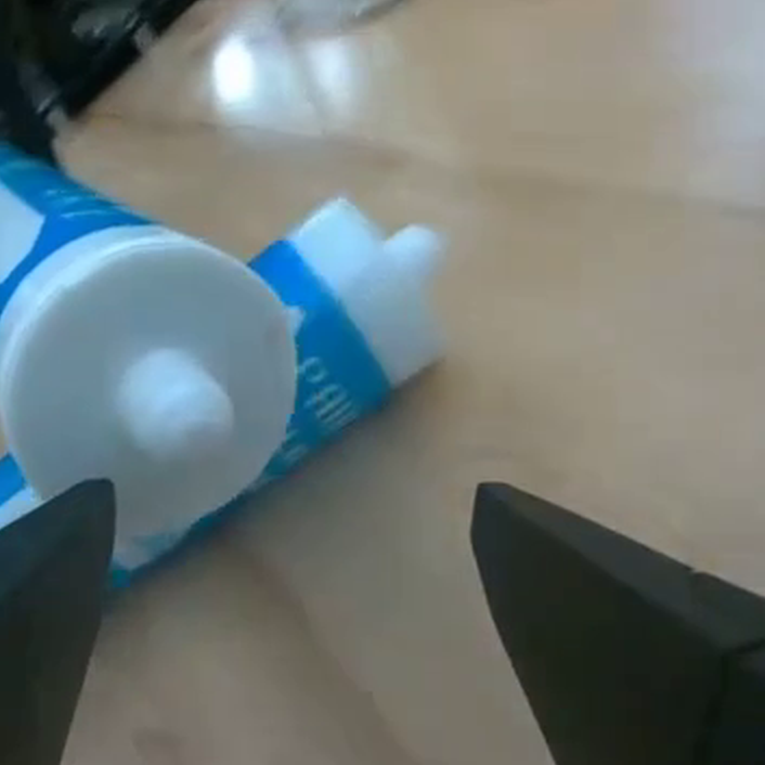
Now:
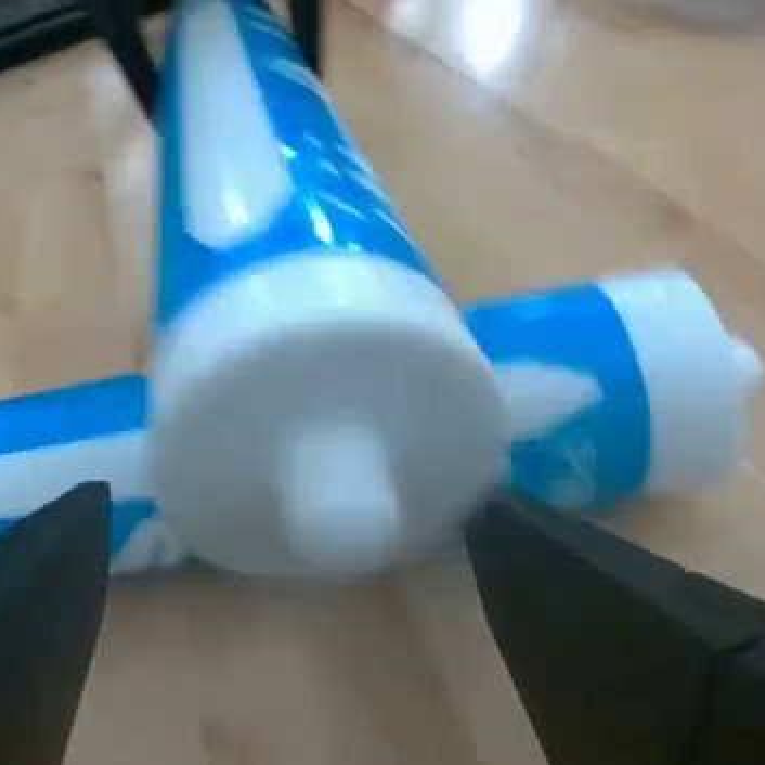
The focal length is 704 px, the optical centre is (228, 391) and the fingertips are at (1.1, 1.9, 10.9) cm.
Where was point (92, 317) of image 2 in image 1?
out of view
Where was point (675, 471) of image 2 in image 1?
[395, 355]
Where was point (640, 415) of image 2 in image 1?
[339, 323]
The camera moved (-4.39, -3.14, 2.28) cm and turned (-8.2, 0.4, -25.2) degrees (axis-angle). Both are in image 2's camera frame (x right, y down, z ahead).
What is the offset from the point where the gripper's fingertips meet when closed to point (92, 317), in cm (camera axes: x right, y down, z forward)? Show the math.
Same point in image 1: out of view, so can't triangulate
Depth ≈ 27.2 cm
Right of the camera = (x − centre x) × depth ÷ focal length = (92 − 228) × 27.2 ÷ 704 = -5.3 cm
Down from the camera = (y − centre y) × depth ÷ focal length = (317 − 391) × 27.2 ÷ 704 = -2.9 cm
From the fingertips = (right, down, depth) − fingertips = (-5.3, -2.9, 27.2) − (1.1, 1.9, 10.9) = (-6.4, -4.8, 16.3) cm
Between the fingers? no
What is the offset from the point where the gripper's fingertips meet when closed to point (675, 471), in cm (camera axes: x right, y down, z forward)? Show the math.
Same point in image 1: (395, 355)
Lens distortion: small
With the camera's turn undone = (395, 355) rotated by (8.2, -0.4, 25.2) degrees = (413, 331)
Shift in x = 413 − 675 = -262 px
Pixels from centre = 413 − 228 = 185 px
Depth = (focal length × move right − pixels from centre × move ahead) ÷ shift = (704 × (-4.39) − 185 × 2.28) ÷ (-262) = (-3090.56 − 421.8) ÷ (-262) = -3512.36 ÷ (-262) = 13.4 cm
Right of the camera = (x − centre x) × depth ÷ focal length = (675 − 228) × 13.4 ÷ 704 = 8.5 cm
Down from the camera = (y − centre y) × depth ÷ focal length = (471 − 391) × 13.4 ÷ 704 = 1.5 cm
From the fingertips = (right, down, depth) − fingertips = (8.5, 1.5, 13.4) − (1.1, 1.9, 10.9) = (7.4, -0.4, 2.5) cm
Between the fingers? no
